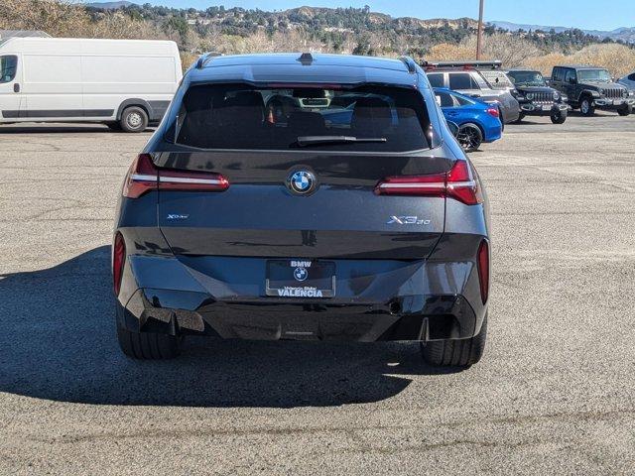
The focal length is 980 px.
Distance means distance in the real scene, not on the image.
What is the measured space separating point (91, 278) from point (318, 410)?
11.3 feet

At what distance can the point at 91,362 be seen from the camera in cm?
553

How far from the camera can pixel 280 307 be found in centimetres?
461

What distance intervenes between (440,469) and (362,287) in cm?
94

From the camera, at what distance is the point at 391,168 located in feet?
15.3

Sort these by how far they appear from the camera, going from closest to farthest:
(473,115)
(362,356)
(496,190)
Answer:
(362,356) → (496,190) → (473,115)

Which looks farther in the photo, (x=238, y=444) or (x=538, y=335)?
(x=538, y=335)

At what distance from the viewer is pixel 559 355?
19.1 feet

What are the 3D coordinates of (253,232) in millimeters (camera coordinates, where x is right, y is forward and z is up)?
(-300, 4590, 26)

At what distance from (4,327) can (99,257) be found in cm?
233

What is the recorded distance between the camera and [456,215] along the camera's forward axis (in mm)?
4719

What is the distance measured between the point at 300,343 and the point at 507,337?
1.32 meters

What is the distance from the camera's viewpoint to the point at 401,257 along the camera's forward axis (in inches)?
182

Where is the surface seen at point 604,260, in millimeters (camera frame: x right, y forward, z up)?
(2553, 8711, -198)

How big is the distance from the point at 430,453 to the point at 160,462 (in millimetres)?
1164

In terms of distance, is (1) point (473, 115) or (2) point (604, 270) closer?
(2) point (604, 270)

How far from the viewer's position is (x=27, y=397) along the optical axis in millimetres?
4965

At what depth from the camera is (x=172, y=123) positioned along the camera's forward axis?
4.91 meters

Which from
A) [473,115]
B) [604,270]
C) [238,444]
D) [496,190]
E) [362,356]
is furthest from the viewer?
[473,115]

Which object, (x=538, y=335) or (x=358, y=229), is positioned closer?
(x=358, y=229)

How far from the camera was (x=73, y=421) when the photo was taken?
462cm

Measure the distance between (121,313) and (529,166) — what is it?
43.6ft

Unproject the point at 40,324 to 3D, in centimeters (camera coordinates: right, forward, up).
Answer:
(-179, 634, -56)
